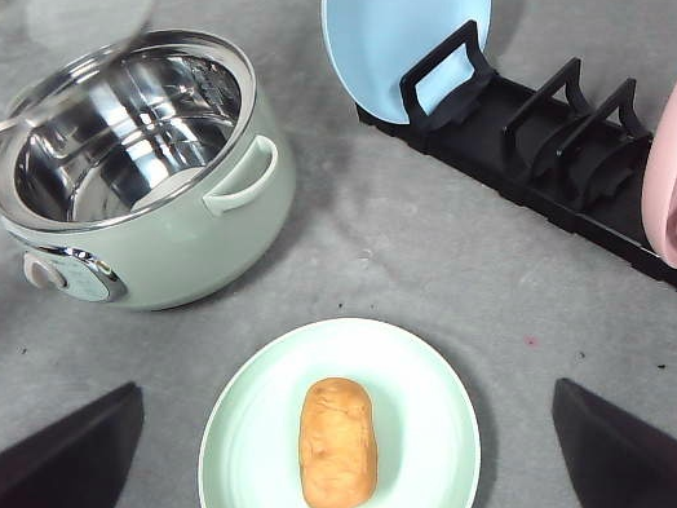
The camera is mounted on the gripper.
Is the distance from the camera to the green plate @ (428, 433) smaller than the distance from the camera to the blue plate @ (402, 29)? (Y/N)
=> Y
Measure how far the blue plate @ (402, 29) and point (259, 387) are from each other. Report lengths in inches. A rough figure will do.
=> 14 inches
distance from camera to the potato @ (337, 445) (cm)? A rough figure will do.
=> 38 centimeters
